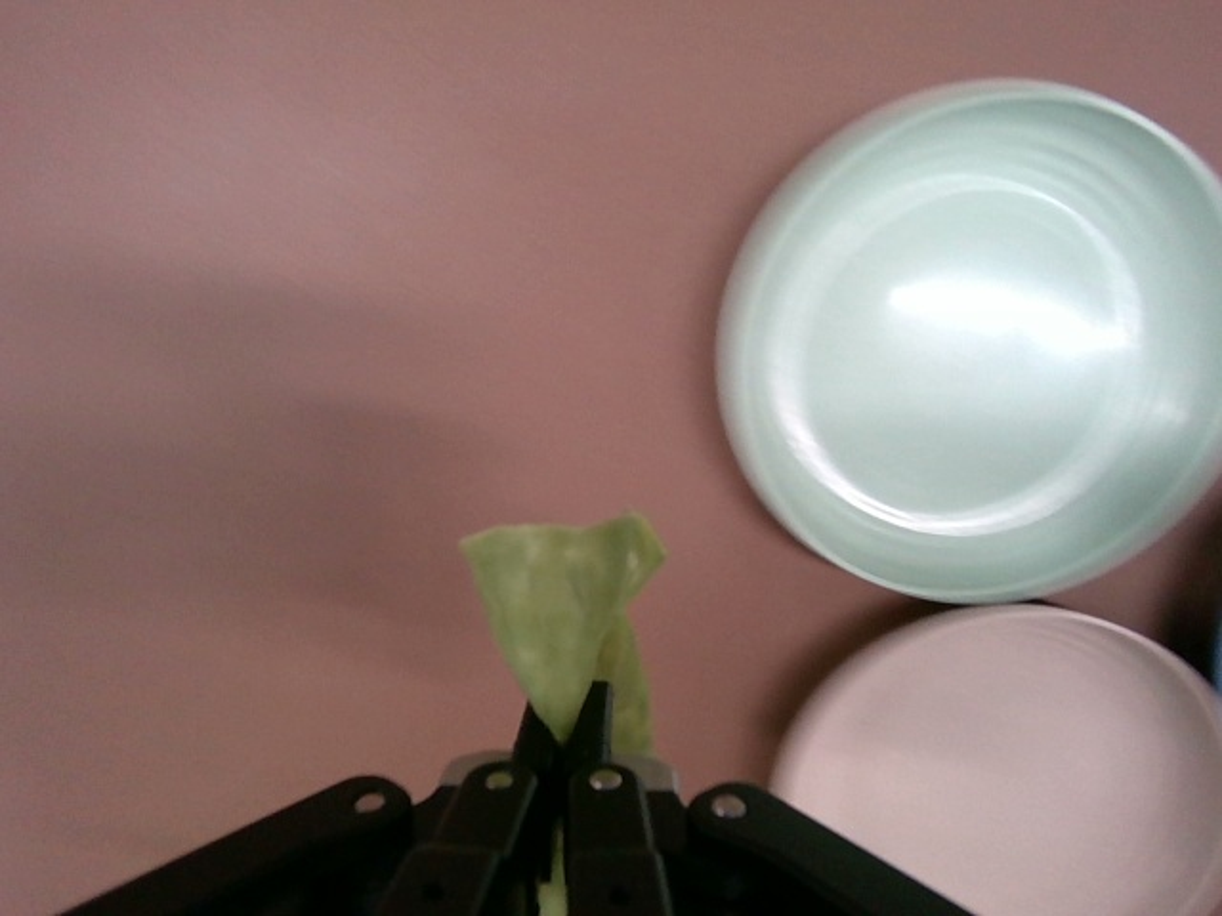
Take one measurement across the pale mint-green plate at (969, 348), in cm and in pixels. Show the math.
Real span ≈ 20.0 cm
Edges: (969, 83), (969, 600)
Span in the image = 600 − 83 = 517 px
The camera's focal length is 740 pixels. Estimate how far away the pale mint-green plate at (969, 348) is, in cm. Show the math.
Distance from the camera = focal length × real span / span in the image = 740 × 20.0 / 517 = 28.6 cm
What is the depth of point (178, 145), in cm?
30.8
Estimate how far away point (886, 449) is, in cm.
30.9
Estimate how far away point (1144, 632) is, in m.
0.325
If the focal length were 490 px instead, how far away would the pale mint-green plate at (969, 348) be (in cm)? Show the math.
Distance from the camera = focal length × real span / span in the image = 490 × 20.0 / 517 = 19.0 cm
